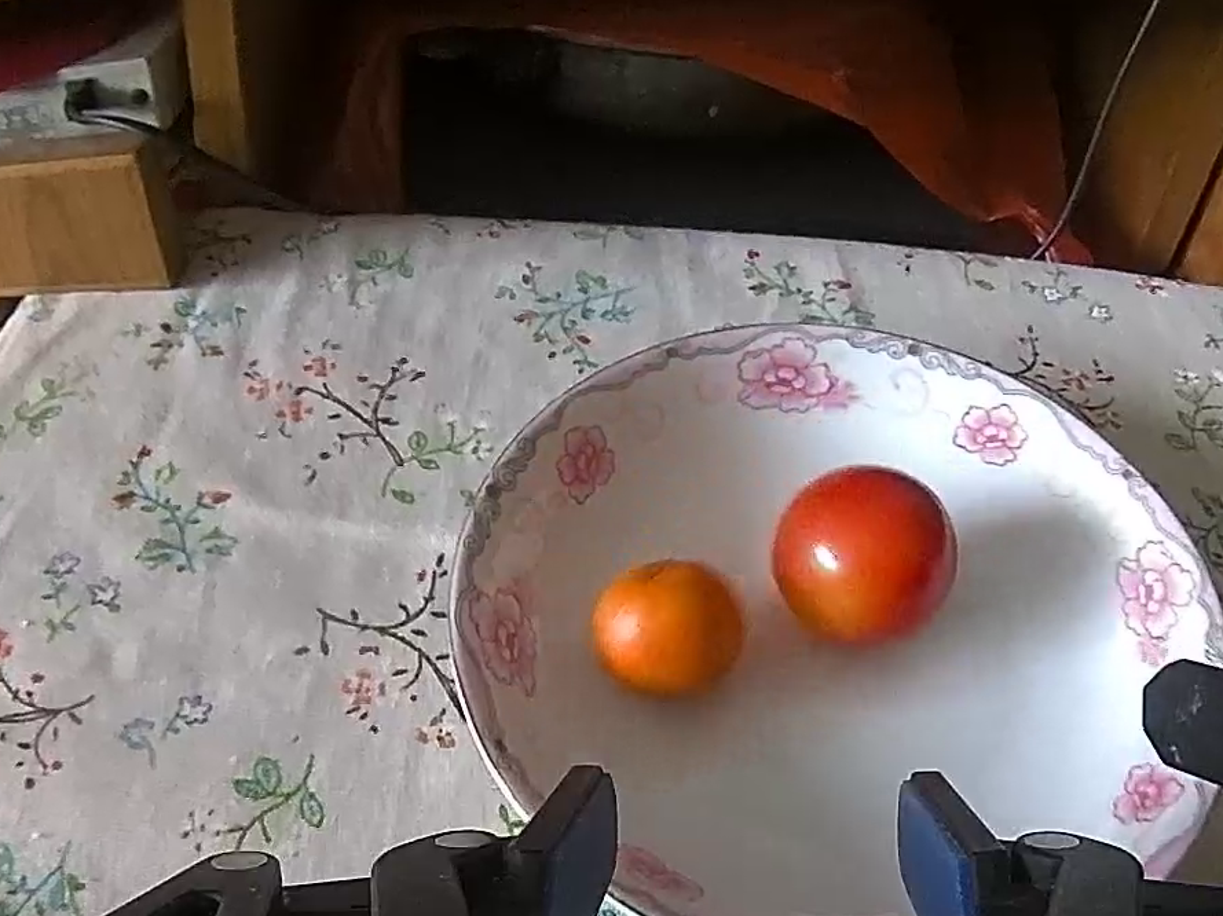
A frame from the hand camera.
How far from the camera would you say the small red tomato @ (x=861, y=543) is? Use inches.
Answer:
9.3 in
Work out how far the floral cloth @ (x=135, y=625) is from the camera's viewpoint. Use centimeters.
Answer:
23.2 cm
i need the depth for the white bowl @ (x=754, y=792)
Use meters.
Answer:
0.228 m
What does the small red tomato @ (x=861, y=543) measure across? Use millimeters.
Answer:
44 mm
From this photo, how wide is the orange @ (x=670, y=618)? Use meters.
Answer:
0.034 m
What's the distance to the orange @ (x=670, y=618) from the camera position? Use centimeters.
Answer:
22.3 cm
